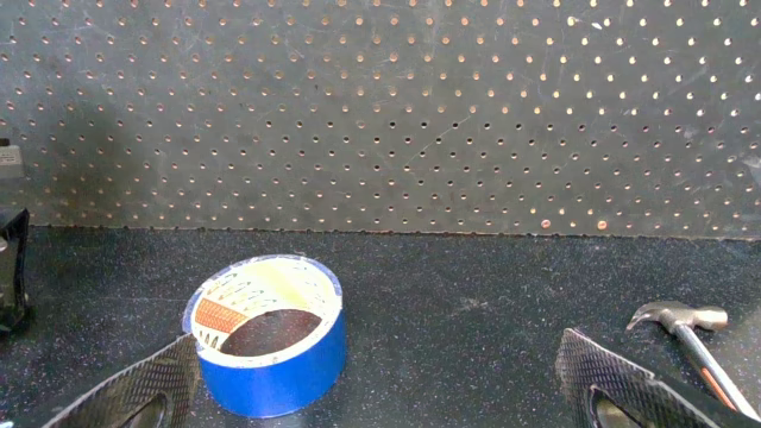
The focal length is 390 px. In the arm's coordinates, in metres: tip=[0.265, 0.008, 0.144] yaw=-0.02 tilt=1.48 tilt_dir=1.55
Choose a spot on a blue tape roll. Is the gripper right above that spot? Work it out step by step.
Blue tape roll: pixel (268, 339)
Spot straight below the gripper: below the image
Gap right in the image: about -0.079 m
Gap up in the image: about 0.110 m
Image right, in the arm's axes = (cos(yaw), sin(yaw)) = (cos(-0.02), sin(-0.02)) = (1.000, -0.020)
Image up, in the arm's axes = (-sin(yaw), cos(yaw)) = (0.020, 1.000)
Move = gap right * image right + gap up * image up = -0.079 * (1.000, -0.020) + 0.110 * (0.020, 1.000) = (-0.077, 0.112) m
Target = tip + move = (0.265, 0.008) + (-0.077, 0.112) = (0.188, 0.120) m
Length of the move = sqrt((-0.077)^2 + 0.112^2) = 0.136 m
Lined up (within 0.02 m)? 0.136 >= 0.02, so no
